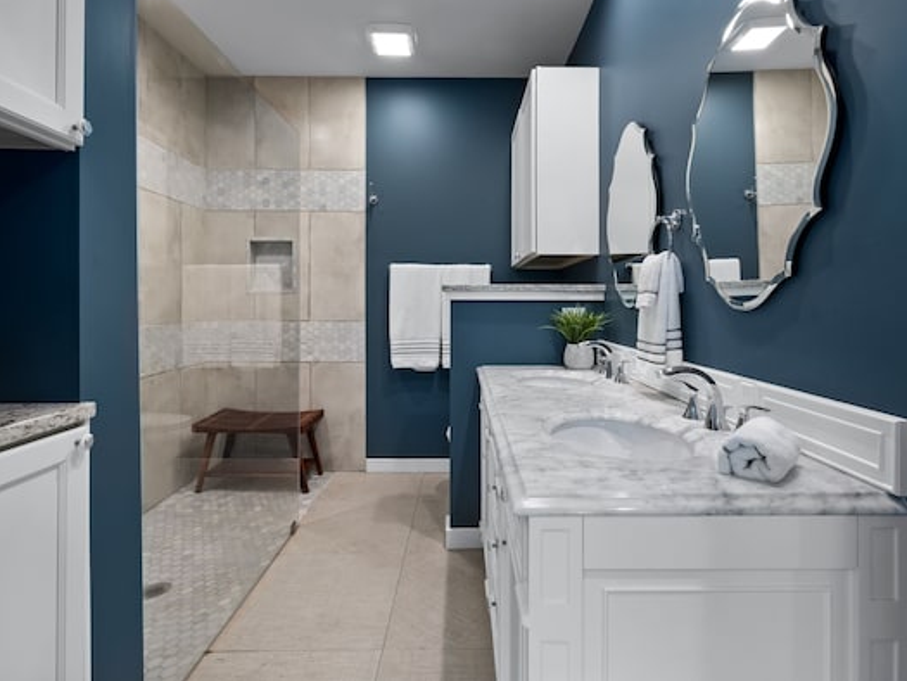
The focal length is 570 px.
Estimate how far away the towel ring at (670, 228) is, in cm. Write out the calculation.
Edges: (682, 209), (665, 249)
Real size ≈ 14.2 cm
Size in the image = √((682 - 665)² + (249 - 209)²) = 43 px
Distance from the camera = focal length × real size / size in the image = 570 × 14.2 / 43 = 188.2 cm
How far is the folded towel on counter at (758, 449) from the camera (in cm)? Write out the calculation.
Edges: (718, 450), (799, 450)
Real size ≈ 13.5 cm
Size in the image = 799 - 718 = 81 px
Distance from the camera = focal length × real size / size in the image = 570 × 13.5 / 81 = 95.0 cm
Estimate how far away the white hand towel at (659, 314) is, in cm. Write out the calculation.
Edges: (660, 252), (659, 365)
Real size ≈ 34.2 cm
Size in the image = √((660 - 659)² + (365 - 252)²) = 113 px
Distance from the camera = focal length × real size / size in the image = 570 × 34.2 / 113 = 172.5 cm
